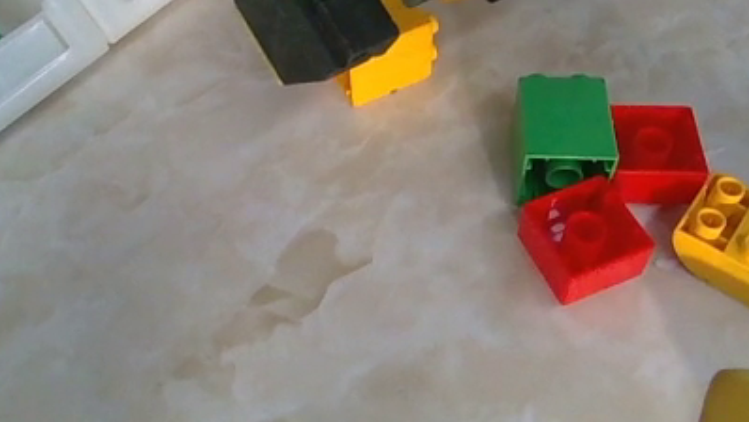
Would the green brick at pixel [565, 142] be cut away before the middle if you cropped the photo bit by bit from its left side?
no
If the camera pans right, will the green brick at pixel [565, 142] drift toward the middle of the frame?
yes
